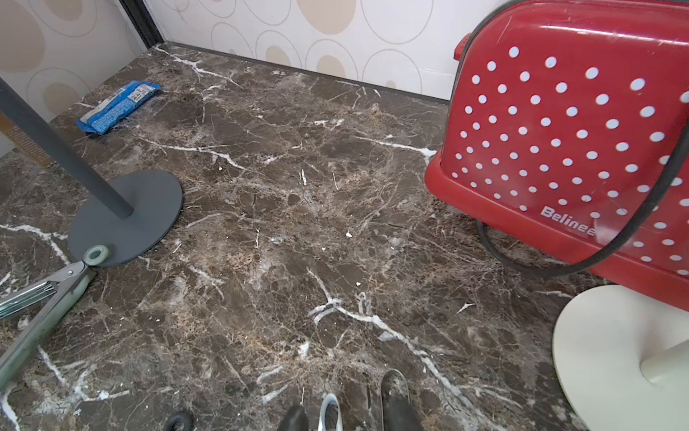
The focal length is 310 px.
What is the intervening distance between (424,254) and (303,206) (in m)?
0.149

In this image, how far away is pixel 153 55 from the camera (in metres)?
0.638

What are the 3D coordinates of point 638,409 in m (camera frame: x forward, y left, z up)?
(0.219, -0.217, -0.133)

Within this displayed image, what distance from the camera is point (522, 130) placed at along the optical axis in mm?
241

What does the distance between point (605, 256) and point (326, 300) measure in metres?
0.226

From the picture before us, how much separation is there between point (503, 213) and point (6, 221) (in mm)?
608

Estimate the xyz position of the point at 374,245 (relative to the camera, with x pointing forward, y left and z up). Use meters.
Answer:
(0.332, -0.033, -0.031)

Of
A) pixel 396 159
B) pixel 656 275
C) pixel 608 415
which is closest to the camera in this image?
pixel 608 415

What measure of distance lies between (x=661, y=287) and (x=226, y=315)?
379 millimetres

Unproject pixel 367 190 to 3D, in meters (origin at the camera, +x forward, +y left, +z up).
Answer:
(0.378, -0.028, 0.026)

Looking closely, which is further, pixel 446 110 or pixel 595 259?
pixel 446 110

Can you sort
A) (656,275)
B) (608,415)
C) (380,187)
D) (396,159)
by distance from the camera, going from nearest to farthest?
(608,415), (656,275), (380,187), (396,159)

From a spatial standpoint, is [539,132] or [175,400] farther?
[175,400]

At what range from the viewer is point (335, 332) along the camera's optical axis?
0.925ft

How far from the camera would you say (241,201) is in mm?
391

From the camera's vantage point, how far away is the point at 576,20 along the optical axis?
0.625 feet

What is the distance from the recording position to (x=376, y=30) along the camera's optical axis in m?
0.483

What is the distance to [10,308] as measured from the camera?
321mm

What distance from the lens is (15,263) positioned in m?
0.374

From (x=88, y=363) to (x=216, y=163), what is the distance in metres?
0.253

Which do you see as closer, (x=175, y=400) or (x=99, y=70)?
(x=175, y=400)

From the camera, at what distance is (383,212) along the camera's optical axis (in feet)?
1.168

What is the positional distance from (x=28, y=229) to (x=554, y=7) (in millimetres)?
583
